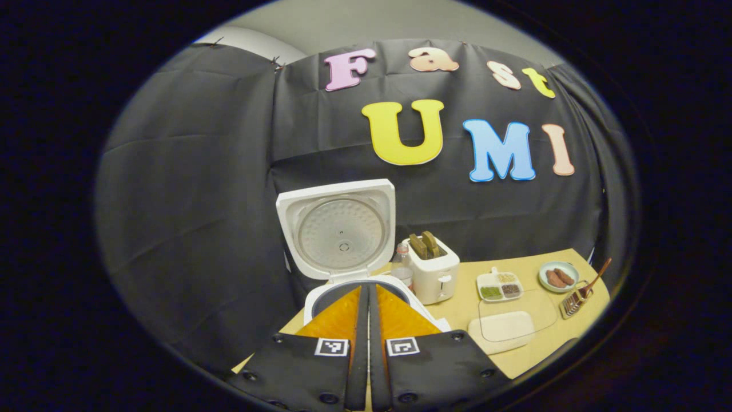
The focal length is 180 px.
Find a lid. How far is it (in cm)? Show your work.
Location: (336, 216)
Edge pixels: (285, 240), (394, 225)
Size in pixels = sqrt((394 - 285)**2 + (240 - 225)**2) = 110 px
Real size ~ 26.1 cm
Depth = focal length * real size / size in pixels = 180 * 26.1 / 110 = 42.7 cm
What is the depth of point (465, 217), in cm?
71.1
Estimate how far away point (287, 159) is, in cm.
87.4
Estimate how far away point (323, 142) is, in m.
0.810
